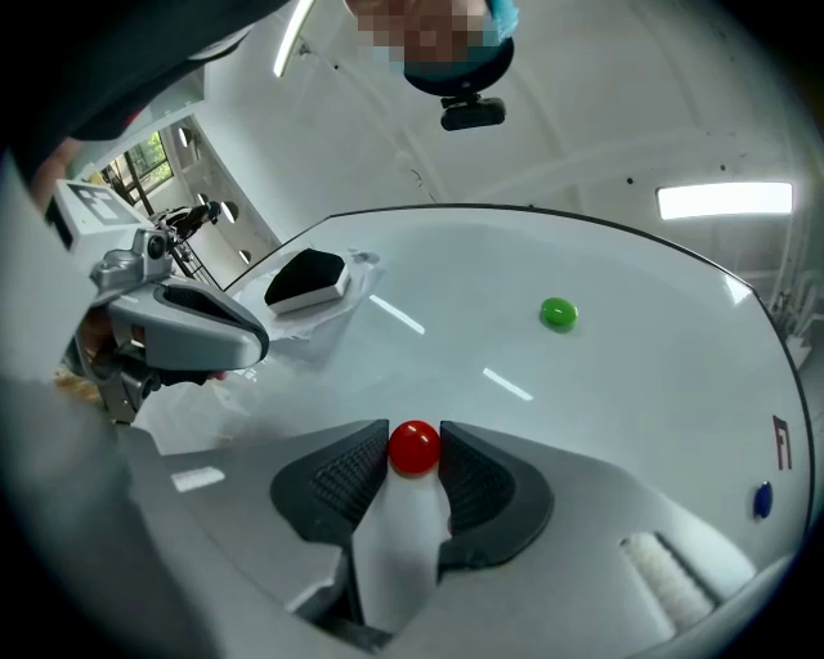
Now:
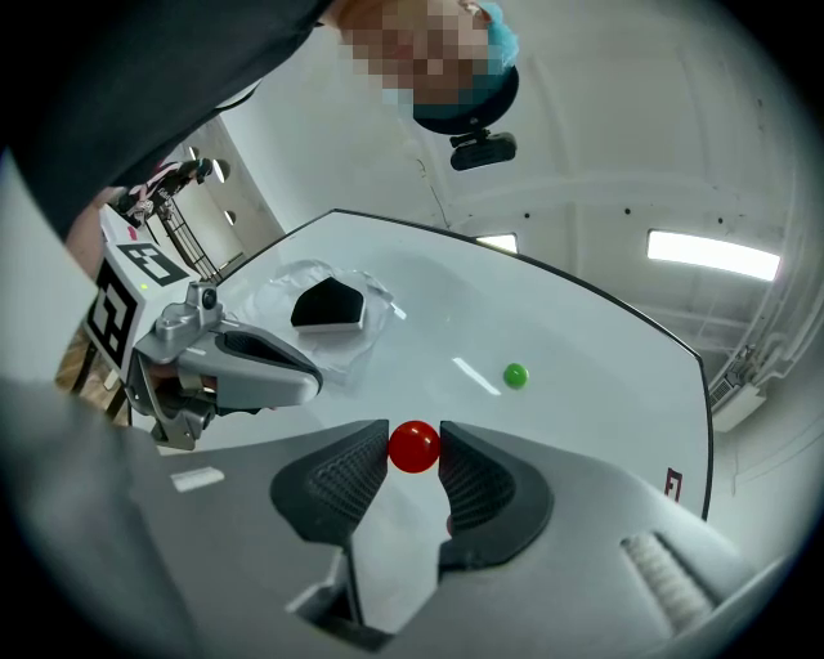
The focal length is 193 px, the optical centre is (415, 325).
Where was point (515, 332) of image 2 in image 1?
[542, 269]
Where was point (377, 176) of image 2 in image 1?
[376, 194]
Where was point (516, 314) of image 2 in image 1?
[538, 252]
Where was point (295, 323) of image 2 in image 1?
[269, 302]
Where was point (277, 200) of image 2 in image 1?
[284, 231]
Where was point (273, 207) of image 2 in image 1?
[282, 238]
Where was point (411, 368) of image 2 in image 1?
[402, 326]
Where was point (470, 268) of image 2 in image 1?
[471, 224]
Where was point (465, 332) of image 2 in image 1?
[474, 277]
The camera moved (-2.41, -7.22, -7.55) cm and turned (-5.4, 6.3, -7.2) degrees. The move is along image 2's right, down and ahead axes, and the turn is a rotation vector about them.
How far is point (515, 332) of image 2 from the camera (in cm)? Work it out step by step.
In image 1: (542, 269)
Lens distortion: too large to triangulate
Estimated depth ≈ 26.6 cm
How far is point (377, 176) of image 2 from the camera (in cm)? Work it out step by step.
In image 1: (376, 194)
Lens distortion: too large to triangulate
Estimated depth ≈ 173.9 cm
